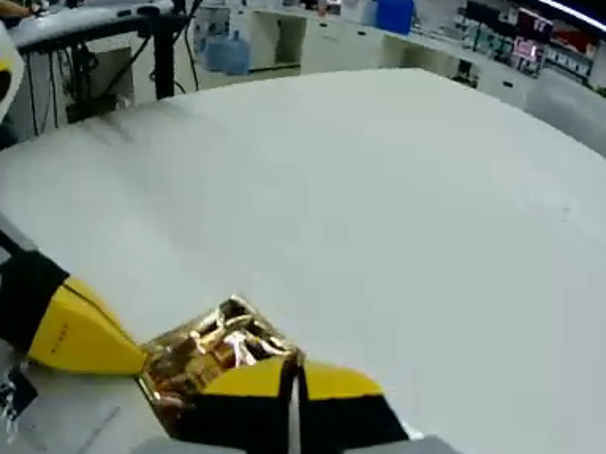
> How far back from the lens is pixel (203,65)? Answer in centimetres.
Roughly 311.3 cm.
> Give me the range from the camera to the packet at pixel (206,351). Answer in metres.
0.134 m or so.
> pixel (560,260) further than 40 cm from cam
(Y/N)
N
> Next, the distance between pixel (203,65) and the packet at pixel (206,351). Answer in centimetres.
Somewhere around 360.7 cm.
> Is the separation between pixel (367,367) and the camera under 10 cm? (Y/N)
N
